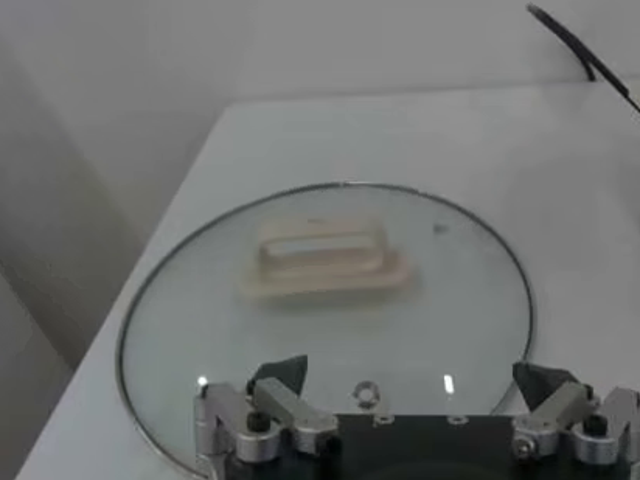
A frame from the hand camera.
(1) the depth at pixel (207, 45), in centimeters?
Solution: 60.6
(2) Depth-wise, which is further back, pixel (362, 297) or pixel (255, 393)?
Solution: pixel (362, 297)
(3) Along the camera's viewing axis, how much farther is pixel (177, 165) than pixel (476, 39), in centimeters?
Solution: 14.1
(4) Next: pixel (177, 10) or pixel (336, 431), which is closer to the camera?
Solution: pixel (336, 431)
